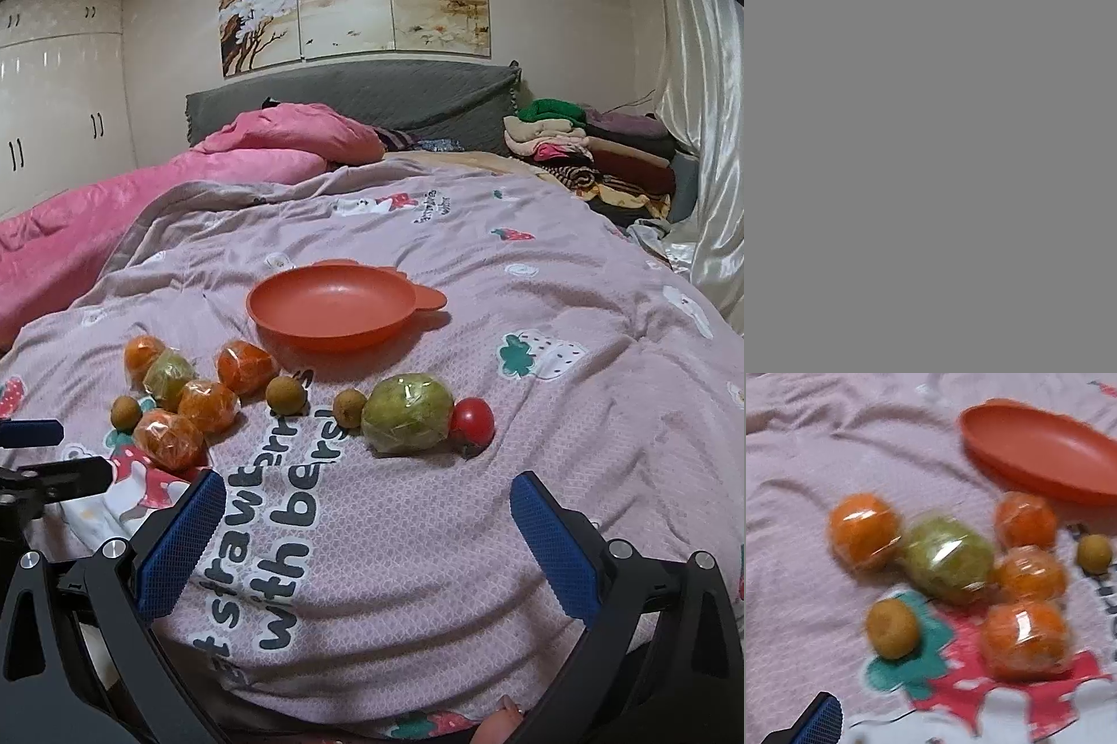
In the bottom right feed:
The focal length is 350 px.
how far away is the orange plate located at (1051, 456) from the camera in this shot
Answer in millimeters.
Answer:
The camera is 266 millimeters from the orange plate located at (1051, 456).
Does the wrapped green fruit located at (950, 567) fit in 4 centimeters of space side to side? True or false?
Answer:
False.
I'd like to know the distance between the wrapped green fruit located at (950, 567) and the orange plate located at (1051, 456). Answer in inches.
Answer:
Looks like 7 inches.
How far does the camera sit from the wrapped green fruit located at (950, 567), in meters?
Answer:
0.16 meters from the camera.
